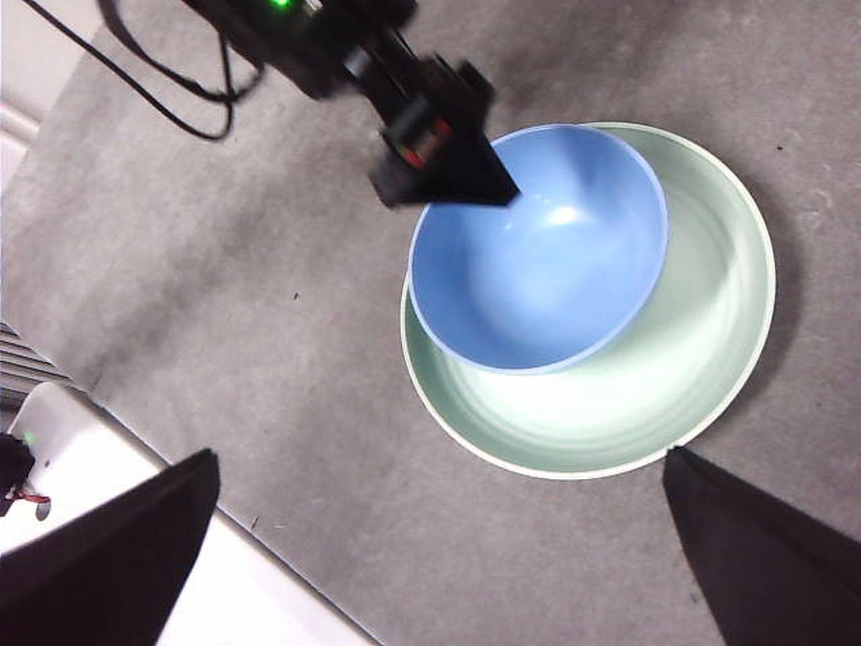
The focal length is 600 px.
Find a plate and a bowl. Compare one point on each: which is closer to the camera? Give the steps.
Plate: pixel (645, 390), depth ≈ 31.2 cm
Bowl: pixel (538, 249), depth ≈ 35.9 cm
Comparison: 31.2 < 35.9
Answer: plate
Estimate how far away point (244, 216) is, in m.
0.499
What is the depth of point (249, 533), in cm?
40.4
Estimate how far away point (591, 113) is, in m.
0.380
